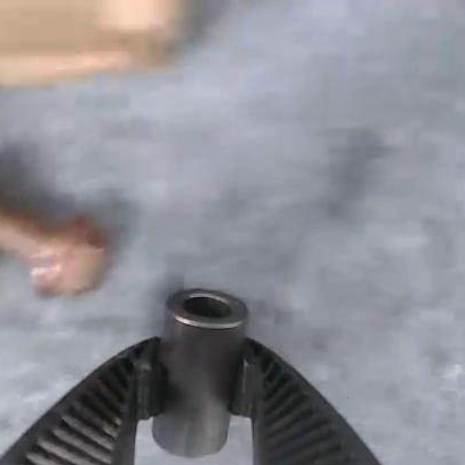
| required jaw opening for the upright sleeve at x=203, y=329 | 1.6 centimeters |
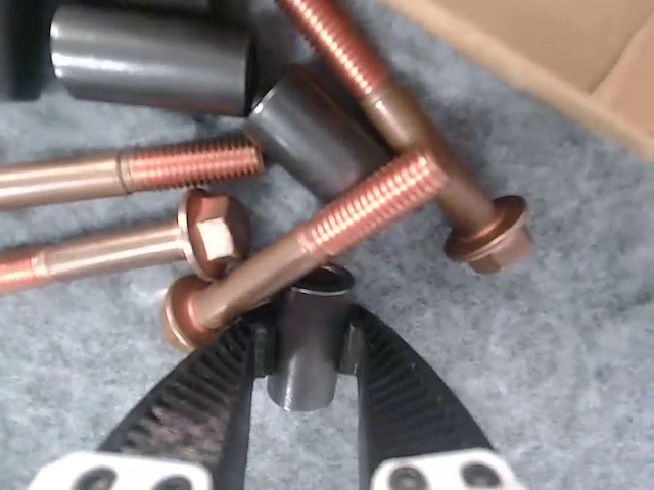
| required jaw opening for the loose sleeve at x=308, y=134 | 1.8 centimeters |
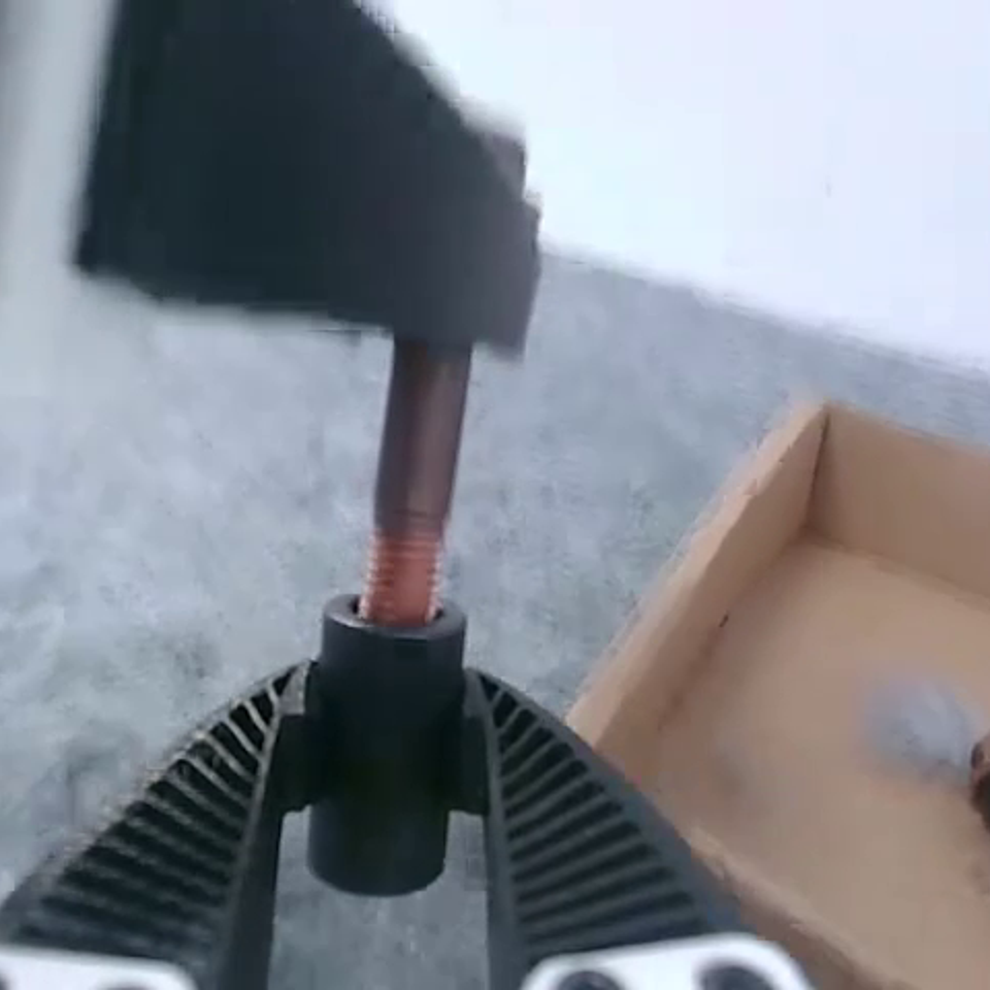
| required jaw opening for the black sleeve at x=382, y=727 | 1.9 centimeters |
